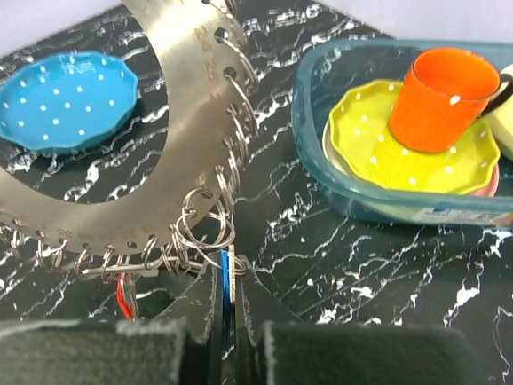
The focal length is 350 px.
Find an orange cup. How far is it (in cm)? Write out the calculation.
Pixel: (451, 84)
Endpoints: (414, 60), (469, 125)
Apparent size = √((469 - 414)² + (125 - 60)²) = 85 px
True size ≈ 9.2 cm
Depth = focal length × true size / apparent size = 350 × 9.2 / 85 = 37.9 cm
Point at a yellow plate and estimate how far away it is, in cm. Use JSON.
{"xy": [364, 141], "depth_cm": 42.6}
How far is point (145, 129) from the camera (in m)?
0.469
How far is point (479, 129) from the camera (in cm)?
41.7
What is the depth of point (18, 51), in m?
0.567
